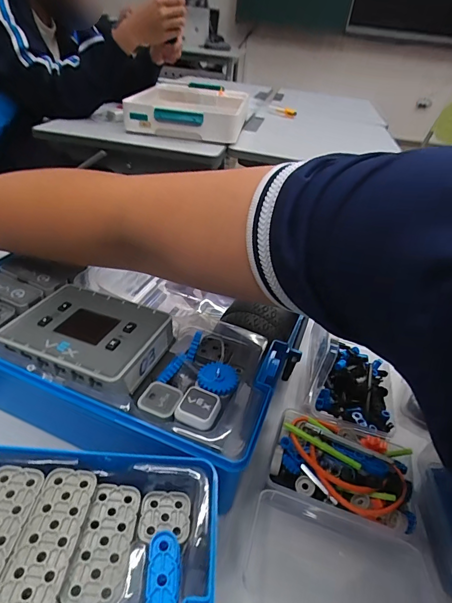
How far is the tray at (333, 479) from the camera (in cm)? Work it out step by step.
Edges: (276, 442), (412, 493)
Actual span ≈ 10.0 cm
Apparent span = √((412 - 276)² + (493 - 442)²) = 145 px
Focal length ≈ 370 px
Distance from the camera = focal length · actual span / apparent span = 370 · 10.0 / 145 = 25.5 cm
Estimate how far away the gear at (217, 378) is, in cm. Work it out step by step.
Edges: (196, 378), (238, 378)
Actual span ≈ 2.8 cm
Apparent span = 238 - 196 = 42 px
Distance from the camera = focal length · actual span / apparent span = 370 · 2.8 / 42 = 24.7 cm
